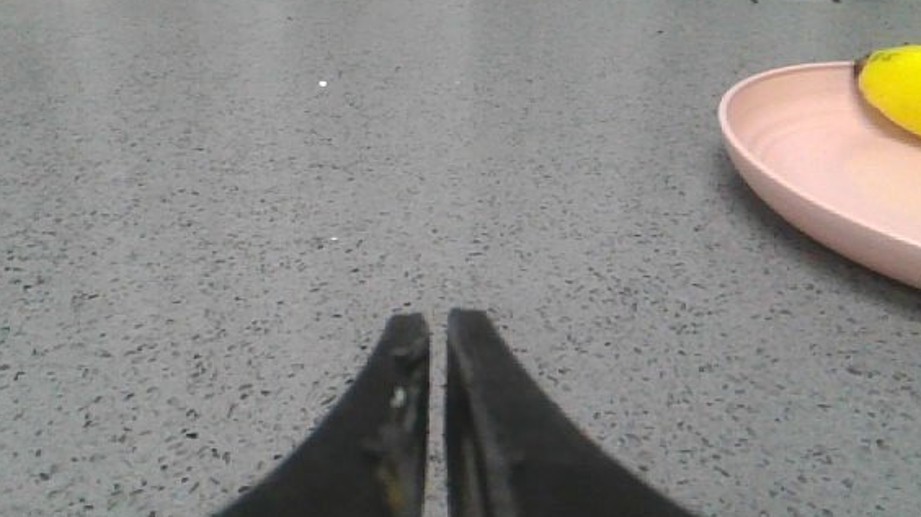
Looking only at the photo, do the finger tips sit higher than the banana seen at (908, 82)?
No.
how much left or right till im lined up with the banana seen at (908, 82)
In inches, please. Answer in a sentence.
To line the gripper up with the banana seen at (908, 82), it needs to move 8.4 in to the right.
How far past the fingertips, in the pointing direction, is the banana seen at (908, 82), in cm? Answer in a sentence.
Along the gripper's pointing direction, the banana seen at (908, 82) lies ahead of the fingertips by 25.2 cm.
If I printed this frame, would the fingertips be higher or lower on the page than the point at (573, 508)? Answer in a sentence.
In the frame, the fingertips appear higher than the point at (573, 508).
